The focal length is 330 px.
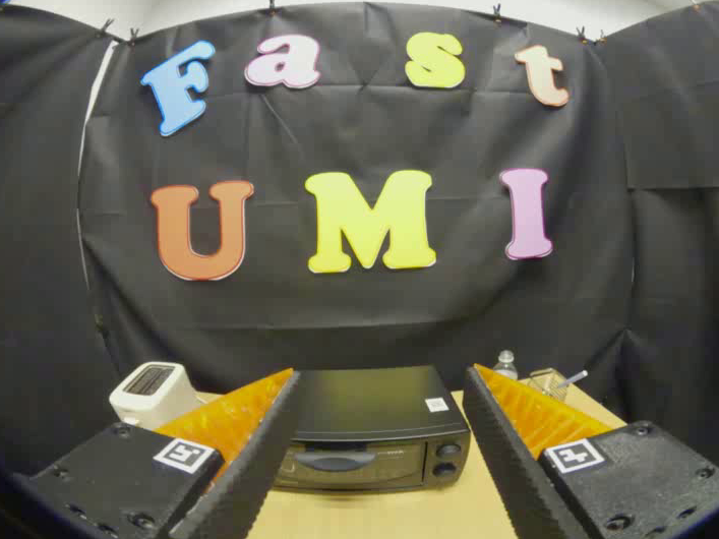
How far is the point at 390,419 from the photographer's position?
1.420 ft

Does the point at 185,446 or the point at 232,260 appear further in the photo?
the point at 232,260

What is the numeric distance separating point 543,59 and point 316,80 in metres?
0.85

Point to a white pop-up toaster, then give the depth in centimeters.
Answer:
[154,392], 51.5 centimeters

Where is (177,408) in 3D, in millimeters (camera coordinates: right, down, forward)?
(-373, 323, 546)

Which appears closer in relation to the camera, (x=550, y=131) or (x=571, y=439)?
(x=571, y=439)

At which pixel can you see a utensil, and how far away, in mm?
(550, 381), 677 mm

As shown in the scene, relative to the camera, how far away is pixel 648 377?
785 mm

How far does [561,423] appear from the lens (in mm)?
84

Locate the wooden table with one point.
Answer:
(379, 536)

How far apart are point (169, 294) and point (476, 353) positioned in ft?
2.97

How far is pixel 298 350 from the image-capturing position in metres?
0.87

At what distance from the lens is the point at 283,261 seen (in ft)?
2.85

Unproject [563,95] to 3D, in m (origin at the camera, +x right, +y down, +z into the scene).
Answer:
(0.729, -0.723, 0.878)

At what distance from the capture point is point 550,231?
905 mm

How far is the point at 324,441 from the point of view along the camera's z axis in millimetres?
387

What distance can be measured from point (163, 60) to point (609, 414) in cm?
177.4

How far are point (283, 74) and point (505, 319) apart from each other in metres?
1.09

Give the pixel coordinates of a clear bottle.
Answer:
(505, 365)

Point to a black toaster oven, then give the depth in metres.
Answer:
[374, 429], 0.411 metres

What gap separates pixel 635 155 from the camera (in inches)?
32.33
